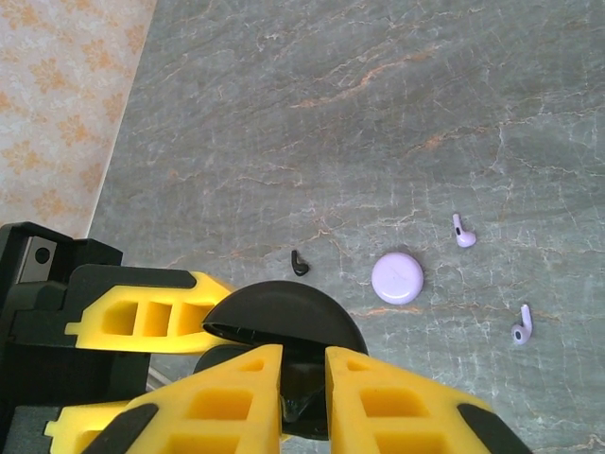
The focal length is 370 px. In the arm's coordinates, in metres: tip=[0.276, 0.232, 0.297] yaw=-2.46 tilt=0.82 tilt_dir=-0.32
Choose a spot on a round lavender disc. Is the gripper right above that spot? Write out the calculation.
Round lavender disc: at (397, 276)
Where the gripper would land: (315, 360)
Gap right in the picture ≈ -0.053 m (as if seen from straight overhead; perspective puts the point's pixel right of the landing spot)
Gap up in the picture ≈ 0.039 m
Picture right, in the arm's axes = (cos(yaw), sin(yaw)) = (cos(-2.46), sin(-2.46)) = (-0.777, -0.630)
Picture up, in the arm's axes = (-sin(yaw), cos(yaw)) = (0.630, -0.777)
Move = gap right × picture right + gap up × picture up = -0.053 × (-0.777, -0.630) + 0.039 × (0.630, -0.777) = (0.066, 0.003) m
Goal = tip + move = (0.276, 0.232) + (0.066, 0.003) = (0.342, 0.235) m
Length of the move = √(0.066² + 0.003²) = 0.066 m
Lined up (within 0.02 m)? 0.066 ≥ 0.02, so no
